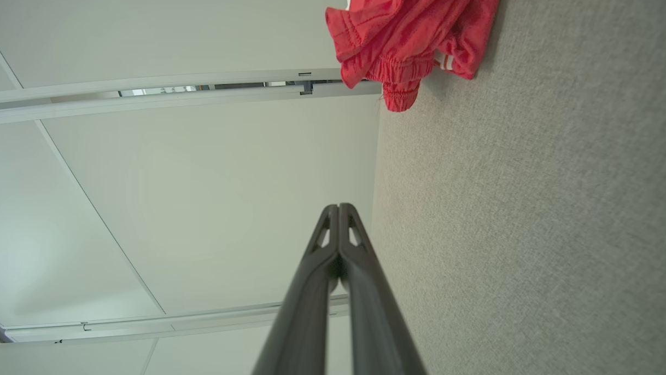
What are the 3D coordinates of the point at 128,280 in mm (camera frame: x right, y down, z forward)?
(-791, 359, 1022)

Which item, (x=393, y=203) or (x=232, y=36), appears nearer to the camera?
(x=393, y=203)

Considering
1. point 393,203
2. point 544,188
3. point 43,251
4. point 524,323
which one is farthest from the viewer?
point 43,251

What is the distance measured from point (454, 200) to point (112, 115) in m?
0.87

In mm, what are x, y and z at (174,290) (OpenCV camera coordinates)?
(-677, 439, 1136)

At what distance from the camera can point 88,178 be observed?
0.78 meters

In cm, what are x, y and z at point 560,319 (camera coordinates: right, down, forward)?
(12.8, 7.4, 14.8)

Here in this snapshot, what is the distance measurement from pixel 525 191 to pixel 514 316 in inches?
3.42

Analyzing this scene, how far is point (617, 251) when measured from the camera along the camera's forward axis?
0.386 ft

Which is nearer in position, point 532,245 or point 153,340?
point 532,245

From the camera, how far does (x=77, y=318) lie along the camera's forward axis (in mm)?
1098

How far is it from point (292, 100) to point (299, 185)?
30.0 cm

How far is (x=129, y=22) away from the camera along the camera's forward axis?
0.60m

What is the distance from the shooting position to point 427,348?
31.2 centimetres

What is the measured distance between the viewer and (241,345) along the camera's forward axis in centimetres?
113.5

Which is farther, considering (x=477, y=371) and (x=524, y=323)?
(x=477, y=371)

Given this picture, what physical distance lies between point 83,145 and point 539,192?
1.01 m

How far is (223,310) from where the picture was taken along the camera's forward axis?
1.26 m

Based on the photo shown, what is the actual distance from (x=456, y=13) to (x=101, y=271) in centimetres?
131.5

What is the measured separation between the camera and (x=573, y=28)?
12.4 cm

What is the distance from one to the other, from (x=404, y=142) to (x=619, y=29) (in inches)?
8.76

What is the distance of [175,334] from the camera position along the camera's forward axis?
120.7 centimetres

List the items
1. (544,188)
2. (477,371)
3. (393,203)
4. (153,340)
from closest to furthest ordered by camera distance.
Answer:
(544,188)
(477,371)
(393,203)
(153,340)
